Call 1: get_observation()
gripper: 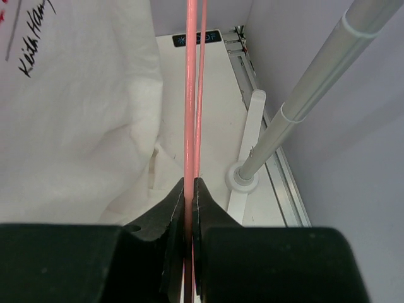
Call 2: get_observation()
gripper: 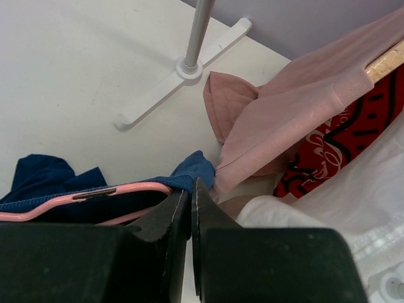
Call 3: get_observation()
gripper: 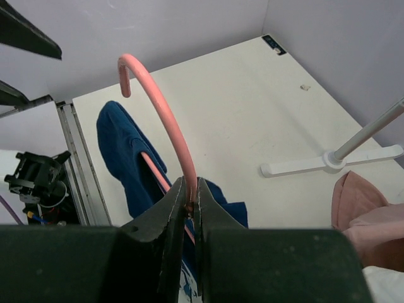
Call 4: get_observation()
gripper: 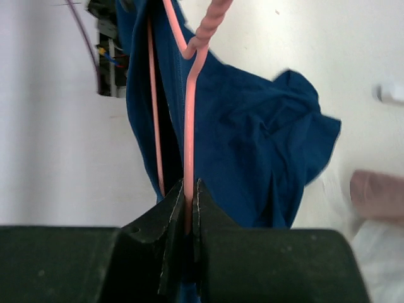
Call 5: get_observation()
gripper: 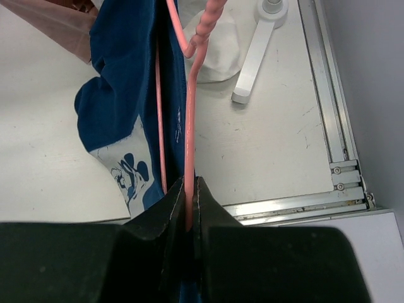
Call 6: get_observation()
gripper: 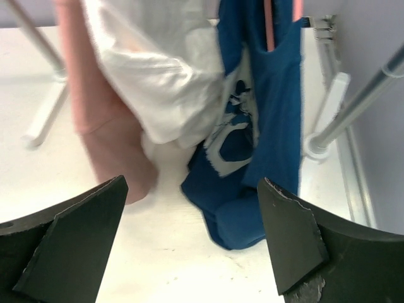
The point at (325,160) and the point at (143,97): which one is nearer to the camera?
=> The point at (143,97)
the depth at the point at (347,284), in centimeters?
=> 6.4 cm
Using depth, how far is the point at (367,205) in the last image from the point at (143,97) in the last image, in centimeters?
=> 49.0 cm
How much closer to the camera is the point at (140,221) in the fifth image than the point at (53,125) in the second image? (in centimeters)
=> 38.5 cm
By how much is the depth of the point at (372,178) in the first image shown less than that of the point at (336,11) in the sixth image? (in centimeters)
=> 28.6 cm
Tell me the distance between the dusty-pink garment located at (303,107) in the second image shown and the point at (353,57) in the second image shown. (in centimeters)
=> 18.4 cm
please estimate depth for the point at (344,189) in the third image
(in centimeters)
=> 58.0 cm
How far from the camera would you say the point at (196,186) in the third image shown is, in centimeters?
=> 13.0 cm
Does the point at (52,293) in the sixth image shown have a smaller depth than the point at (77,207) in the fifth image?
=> Yes
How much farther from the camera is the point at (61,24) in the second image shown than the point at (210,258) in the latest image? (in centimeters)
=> 6.8 cm
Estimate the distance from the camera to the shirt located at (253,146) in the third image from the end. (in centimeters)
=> 41.0 cm
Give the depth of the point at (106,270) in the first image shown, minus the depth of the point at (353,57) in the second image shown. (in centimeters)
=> -27.7 cm
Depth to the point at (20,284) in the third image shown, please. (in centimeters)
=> 2.9 cm
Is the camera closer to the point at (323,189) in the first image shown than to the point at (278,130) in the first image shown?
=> No
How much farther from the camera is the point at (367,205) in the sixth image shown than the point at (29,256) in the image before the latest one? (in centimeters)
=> 45.1 cm
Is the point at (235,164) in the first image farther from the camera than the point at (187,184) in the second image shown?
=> Yes
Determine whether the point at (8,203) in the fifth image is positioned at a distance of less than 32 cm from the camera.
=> No
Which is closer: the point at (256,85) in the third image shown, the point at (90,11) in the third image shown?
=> The point at (90,11) in the third image shown
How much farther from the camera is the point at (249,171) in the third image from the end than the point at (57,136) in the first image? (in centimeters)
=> 20.4 cm
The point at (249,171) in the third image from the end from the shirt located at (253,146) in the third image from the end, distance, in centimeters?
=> 4.2 cm
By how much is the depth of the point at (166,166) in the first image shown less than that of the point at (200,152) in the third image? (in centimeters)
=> 22.2 cm
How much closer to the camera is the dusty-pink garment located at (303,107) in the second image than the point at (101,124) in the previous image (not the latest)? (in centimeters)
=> 23.4 cm
